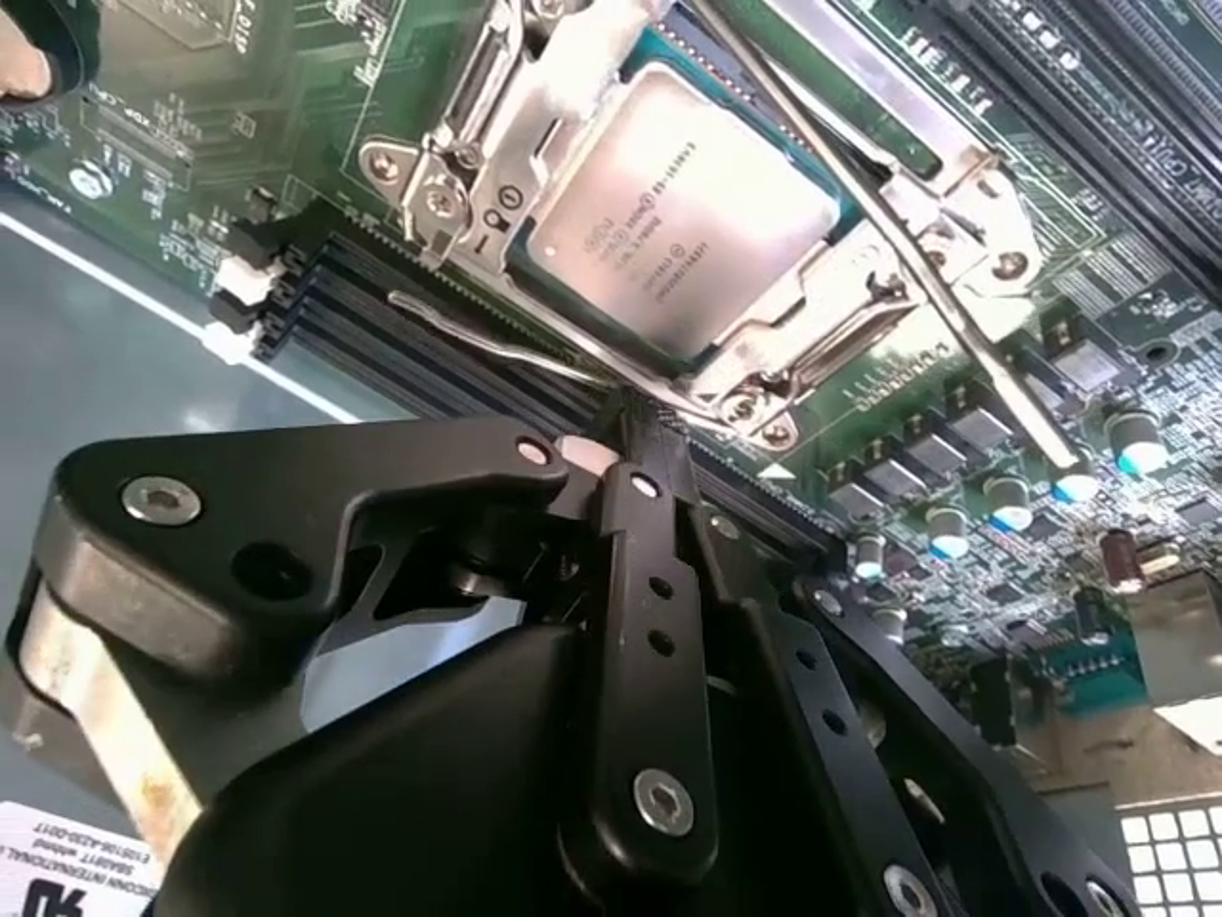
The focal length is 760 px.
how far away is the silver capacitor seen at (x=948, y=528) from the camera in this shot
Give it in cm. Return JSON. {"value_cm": 16.3}
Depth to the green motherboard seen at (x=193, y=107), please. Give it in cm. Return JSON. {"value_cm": 13.8}
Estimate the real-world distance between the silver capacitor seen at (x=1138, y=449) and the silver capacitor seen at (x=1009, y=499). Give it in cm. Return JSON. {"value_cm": 2.5}
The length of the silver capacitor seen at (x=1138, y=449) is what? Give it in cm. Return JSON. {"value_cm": 1.2}
